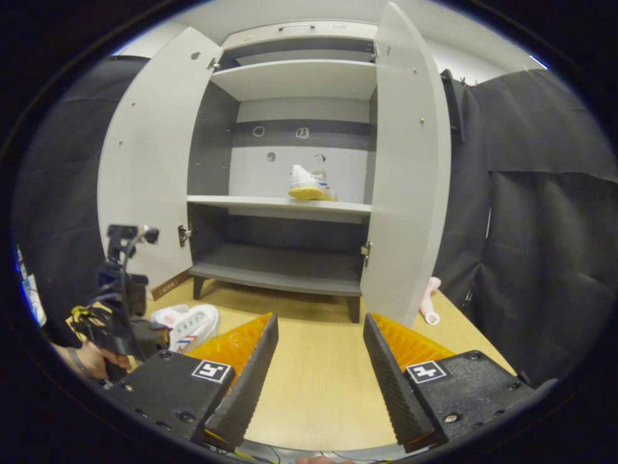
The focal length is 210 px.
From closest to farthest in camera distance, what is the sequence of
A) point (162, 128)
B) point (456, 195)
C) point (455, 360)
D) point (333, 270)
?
point (455, 360)
point (162, 128)
point (333, 270)
point (456, 195)

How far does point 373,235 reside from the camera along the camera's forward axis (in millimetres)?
378

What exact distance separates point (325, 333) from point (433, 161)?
1.483ft

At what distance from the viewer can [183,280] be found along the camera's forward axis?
58.9 centimetres

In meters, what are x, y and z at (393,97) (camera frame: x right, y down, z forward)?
(0.134, -0.252, 0.247)

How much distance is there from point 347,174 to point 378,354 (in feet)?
2.11

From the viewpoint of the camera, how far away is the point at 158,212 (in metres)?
0.37

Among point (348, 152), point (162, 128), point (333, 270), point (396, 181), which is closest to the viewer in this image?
point (396, 181)

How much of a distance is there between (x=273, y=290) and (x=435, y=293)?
584 mm

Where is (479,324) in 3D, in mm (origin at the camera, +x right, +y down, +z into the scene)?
(968, 593, 747)

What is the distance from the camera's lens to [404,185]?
23.1 cm

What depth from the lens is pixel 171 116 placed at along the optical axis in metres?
0.32

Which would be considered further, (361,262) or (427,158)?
(361,262)

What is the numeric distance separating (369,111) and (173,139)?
2.038 ft

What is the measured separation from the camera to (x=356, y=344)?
391 millimetres

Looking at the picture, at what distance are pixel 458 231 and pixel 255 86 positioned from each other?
116.4 centimetres

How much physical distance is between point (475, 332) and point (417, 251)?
499mm

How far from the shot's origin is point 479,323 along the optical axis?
0.76 metres

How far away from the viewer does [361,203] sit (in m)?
0.67

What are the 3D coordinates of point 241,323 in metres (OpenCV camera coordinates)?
(-0.170, 0.253, 0.440)

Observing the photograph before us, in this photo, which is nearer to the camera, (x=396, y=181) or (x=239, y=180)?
(x=396, y=181)

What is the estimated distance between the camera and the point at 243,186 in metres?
0.71

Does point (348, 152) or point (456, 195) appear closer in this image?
point (348, 152)
